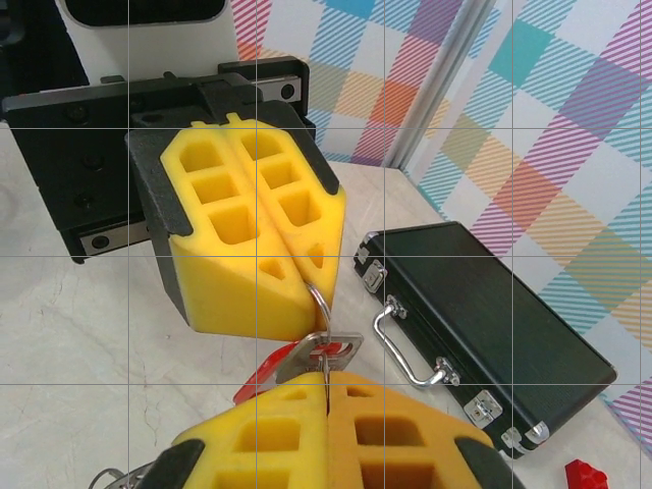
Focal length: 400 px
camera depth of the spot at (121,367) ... 34.7 centimetres
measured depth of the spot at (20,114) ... 10.5 centimetres
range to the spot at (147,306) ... 40.4 centimetres
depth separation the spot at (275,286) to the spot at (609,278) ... 47.0 centimetres
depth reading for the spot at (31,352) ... 33.1 centimetres
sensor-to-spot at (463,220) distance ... 78.4 centimetres
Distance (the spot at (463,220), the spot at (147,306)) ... 60.4 centimetres
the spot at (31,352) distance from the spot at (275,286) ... 34.1 centimetres
